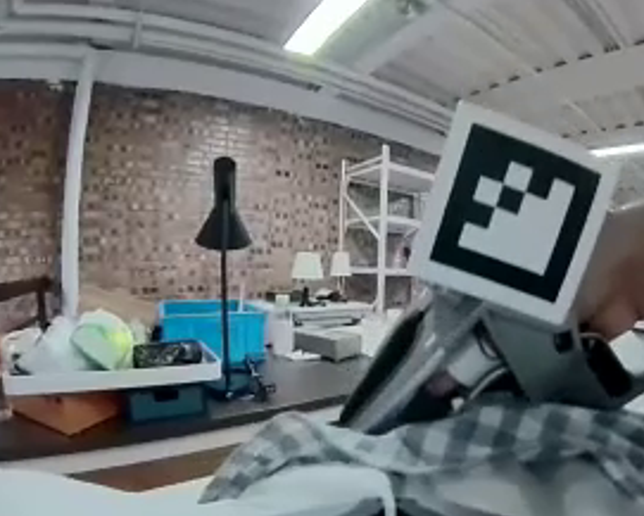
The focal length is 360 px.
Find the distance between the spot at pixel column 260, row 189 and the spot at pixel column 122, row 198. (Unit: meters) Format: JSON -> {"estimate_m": 1.07}
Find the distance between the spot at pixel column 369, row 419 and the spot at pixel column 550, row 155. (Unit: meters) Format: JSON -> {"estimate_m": 0.15}
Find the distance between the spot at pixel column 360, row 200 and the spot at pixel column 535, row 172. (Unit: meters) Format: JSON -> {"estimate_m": 3.39}
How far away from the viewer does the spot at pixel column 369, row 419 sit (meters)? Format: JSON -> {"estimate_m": 0.17}
